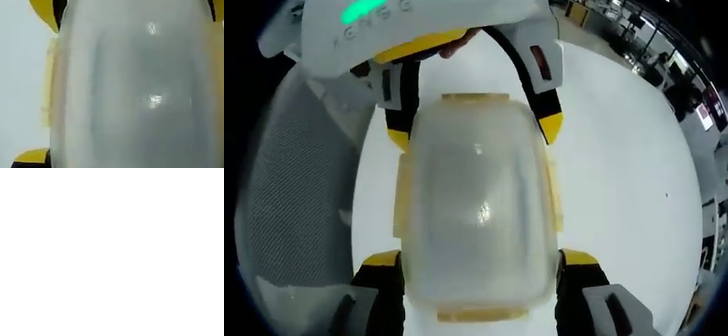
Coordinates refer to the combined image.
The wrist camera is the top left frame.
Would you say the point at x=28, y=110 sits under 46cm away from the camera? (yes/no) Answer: yes
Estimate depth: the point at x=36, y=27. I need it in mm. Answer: 239mm
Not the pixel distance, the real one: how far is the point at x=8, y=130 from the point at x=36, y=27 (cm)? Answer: 16.8cm
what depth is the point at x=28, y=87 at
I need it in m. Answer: 0.217m
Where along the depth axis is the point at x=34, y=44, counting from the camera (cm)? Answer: 23.1cm
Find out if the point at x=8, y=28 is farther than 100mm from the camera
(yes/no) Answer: yes
